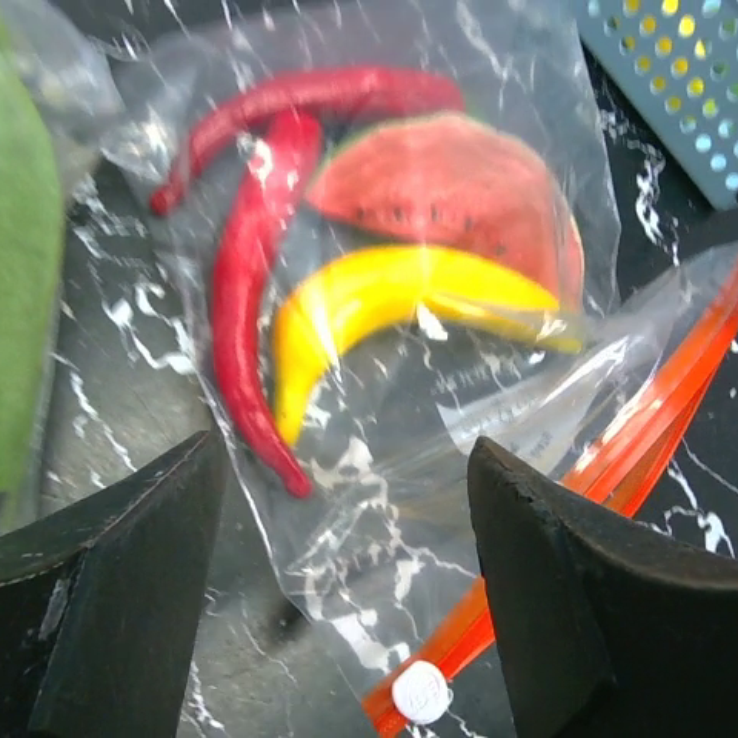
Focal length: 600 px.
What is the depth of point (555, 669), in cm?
8.5
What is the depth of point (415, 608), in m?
0.25
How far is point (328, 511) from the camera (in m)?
0.25
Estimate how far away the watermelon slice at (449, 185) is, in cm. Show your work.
Actual size ~ 12.2 cm
Edge pixels: (344, 146), (578, 234)
Size in the image = sqrt((578 - 344)**2 + (234 - 146)**2) = 250 px
Distance = focal length * actual size / size in the image = 600 * 12.2 / 250 = 29.3 cm
